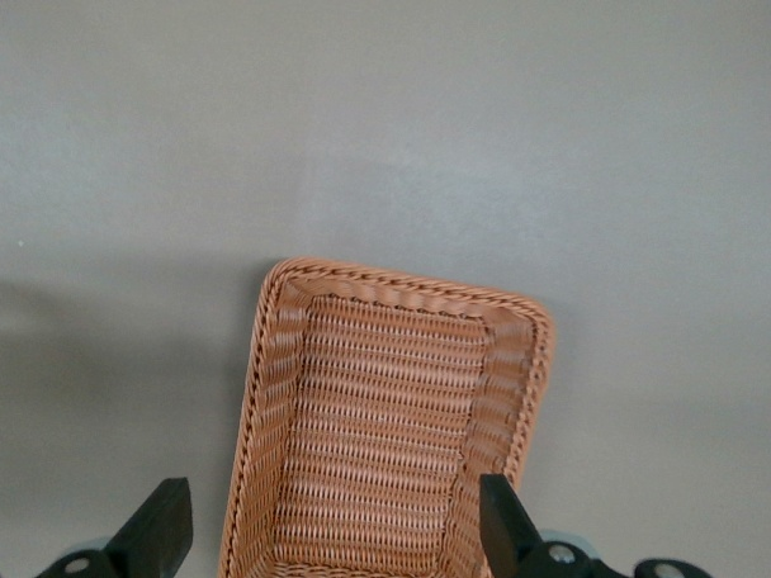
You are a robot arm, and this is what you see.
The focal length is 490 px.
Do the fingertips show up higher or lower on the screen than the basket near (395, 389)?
Lower

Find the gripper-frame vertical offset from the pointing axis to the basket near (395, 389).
0.055 m down

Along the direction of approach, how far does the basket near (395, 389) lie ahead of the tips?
0.299 m

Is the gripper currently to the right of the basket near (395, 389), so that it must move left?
No

